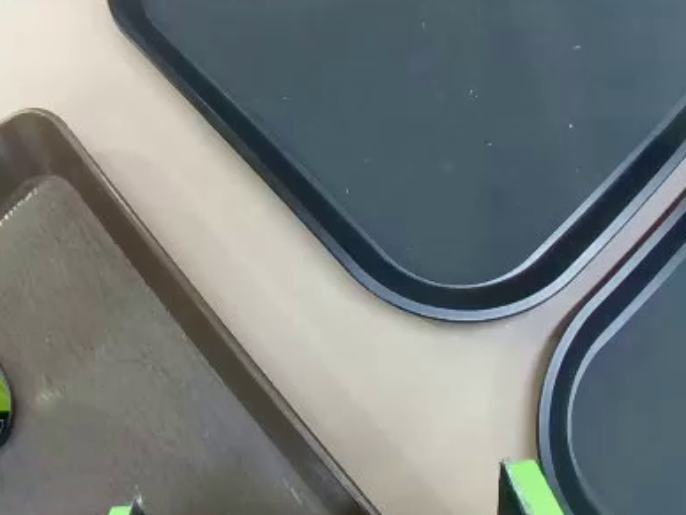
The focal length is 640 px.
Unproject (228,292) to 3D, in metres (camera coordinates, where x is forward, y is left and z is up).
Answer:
(0.255, 0.046, -0.014)

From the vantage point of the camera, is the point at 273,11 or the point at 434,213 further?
the point at 273,11

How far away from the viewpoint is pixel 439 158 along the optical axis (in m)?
0.26

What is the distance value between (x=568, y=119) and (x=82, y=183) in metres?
0.21

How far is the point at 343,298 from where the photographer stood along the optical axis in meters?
0.25

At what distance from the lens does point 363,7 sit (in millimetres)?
273

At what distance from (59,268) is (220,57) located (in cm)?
11.7

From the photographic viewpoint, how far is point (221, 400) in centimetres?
24.2

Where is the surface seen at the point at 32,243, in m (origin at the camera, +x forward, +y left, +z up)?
(0.262, 0.137, 0.008)

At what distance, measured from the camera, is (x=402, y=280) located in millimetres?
247

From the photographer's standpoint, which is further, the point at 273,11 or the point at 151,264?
the point at 273,11

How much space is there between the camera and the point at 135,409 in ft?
0.80

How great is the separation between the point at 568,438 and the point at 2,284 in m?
0.25

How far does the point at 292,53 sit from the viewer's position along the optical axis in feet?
0.89

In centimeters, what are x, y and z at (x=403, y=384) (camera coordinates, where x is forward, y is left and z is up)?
(24.3, -2.4, -4.8)

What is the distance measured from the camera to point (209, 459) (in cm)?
23.8

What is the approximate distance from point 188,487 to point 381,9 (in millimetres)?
218

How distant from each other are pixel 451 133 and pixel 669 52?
0.11 metres

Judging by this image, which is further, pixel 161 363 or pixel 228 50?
pixel 228 50

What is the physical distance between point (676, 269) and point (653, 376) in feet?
0.14

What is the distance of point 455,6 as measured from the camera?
27.0 cm
